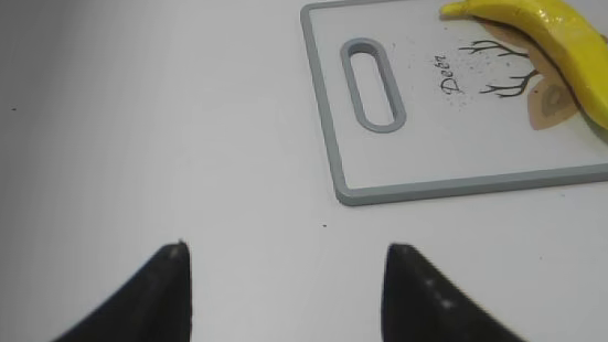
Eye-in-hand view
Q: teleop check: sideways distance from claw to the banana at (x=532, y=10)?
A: Maybe 21.3 centimeters to the right.
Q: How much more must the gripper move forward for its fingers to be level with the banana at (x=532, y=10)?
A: That'd be 37.3 centimeters.
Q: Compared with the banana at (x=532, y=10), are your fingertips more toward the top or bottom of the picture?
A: The fingertips are closer to the bottom edge than the banana at (x=532, y=10).
